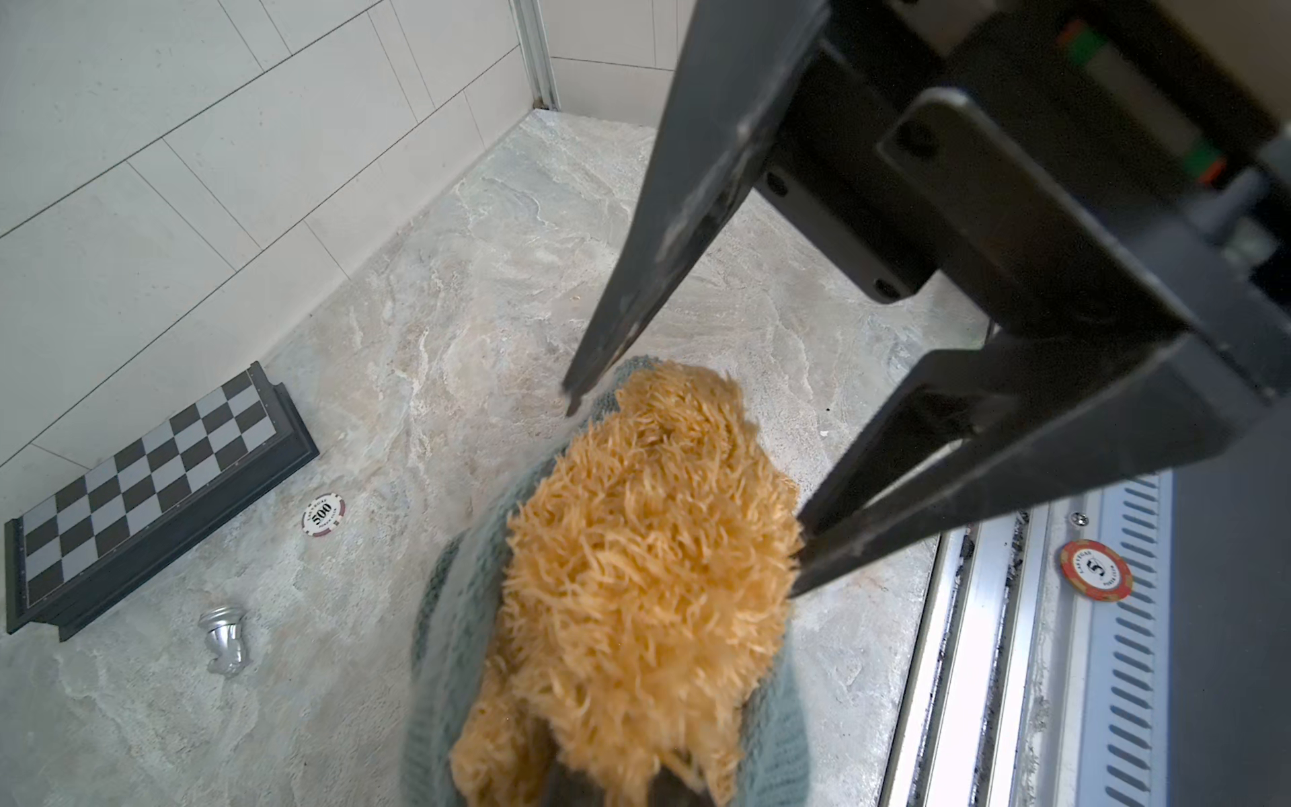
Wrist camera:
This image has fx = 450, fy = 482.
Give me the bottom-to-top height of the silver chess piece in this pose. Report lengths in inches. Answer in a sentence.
It stands 1.1 inches high.

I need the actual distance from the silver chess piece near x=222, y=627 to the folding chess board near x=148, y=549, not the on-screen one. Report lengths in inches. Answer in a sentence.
I get 4.6 inches.

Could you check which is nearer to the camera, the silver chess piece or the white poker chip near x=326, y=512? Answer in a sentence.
The silver chess piece is nearer.

